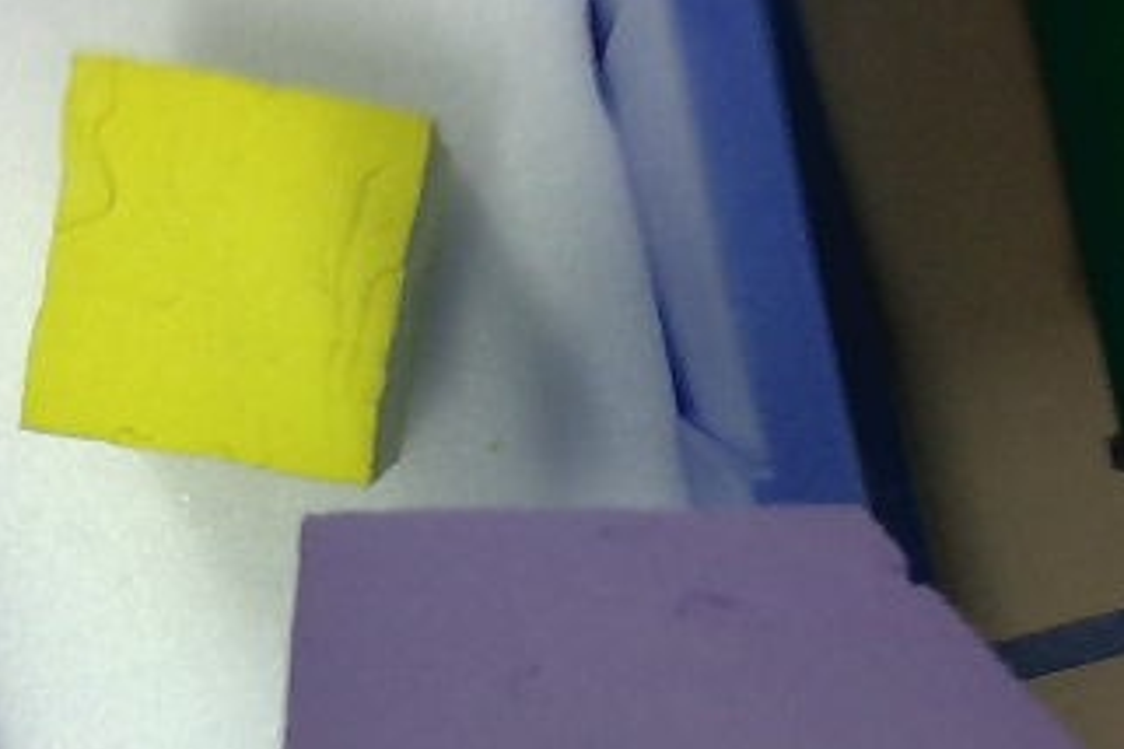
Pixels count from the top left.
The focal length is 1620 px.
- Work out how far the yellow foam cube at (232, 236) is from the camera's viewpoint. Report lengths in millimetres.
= 258
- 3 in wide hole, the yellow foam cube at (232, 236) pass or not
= Yes.
